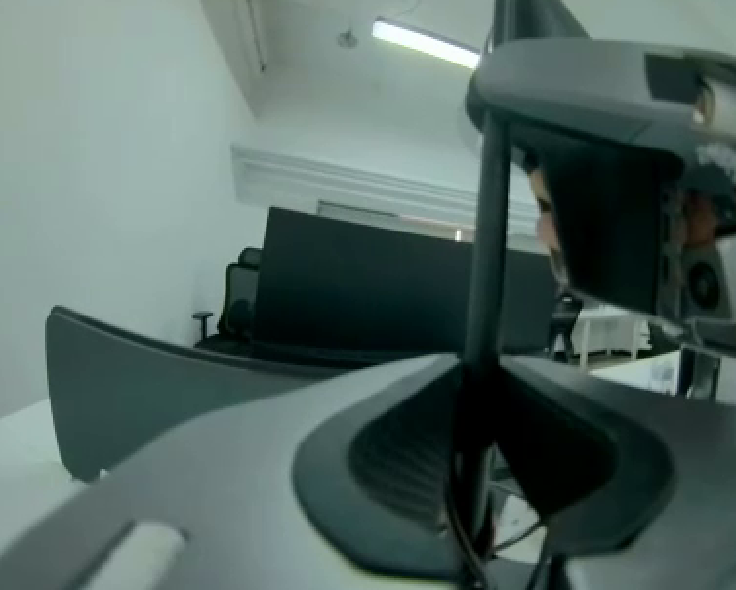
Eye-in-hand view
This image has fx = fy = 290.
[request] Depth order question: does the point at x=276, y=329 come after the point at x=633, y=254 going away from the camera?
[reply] Yes
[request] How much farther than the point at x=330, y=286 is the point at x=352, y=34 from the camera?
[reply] 1374 mm
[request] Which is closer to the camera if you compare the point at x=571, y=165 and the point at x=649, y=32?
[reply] The point at x=571, y=165
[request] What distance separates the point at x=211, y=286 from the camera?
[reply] 2822 mm
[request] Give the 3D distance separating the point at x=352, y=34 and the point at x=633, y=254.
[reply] 2789 mm
